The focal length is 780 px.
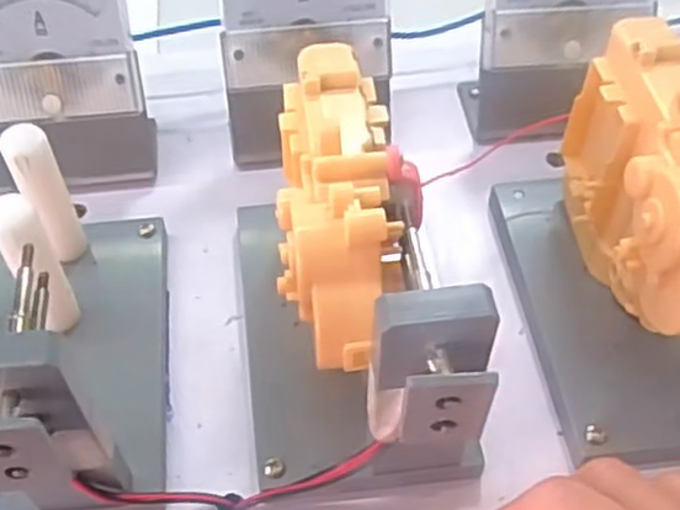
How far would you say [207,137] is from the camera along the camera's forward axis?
0.344m

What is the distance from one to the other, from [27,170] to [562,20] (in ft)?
0.678

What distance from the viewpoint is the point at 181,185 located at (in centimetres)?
32.4

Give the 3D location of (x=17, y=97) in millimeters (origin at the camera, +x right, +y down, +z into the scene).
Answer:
(-122, -58, 304)

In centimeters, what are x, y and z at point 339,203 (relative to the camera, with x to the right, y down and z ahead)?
(0.0, -1.2, 20.2)

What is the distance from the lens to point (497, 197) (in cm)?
31.1

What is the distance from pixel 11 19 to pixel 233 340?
142 mm

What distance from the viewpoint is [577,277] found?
0.282 metres

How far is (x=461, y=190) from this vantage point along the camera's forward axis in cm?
32.3

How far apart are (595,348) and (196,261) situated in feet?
0.482

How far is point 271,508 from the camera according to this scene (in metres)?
0.229

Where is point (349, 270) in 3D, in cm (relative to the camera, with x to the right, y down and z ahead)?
(0.2, 0.5, 20.3)

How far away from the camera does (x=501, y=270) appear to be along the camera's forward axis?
297 millimetres

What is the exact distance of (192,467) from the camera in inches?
9.35

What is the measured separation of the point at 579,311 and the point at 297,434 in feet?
0.355

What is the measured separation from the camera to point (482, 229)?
12.21 inches
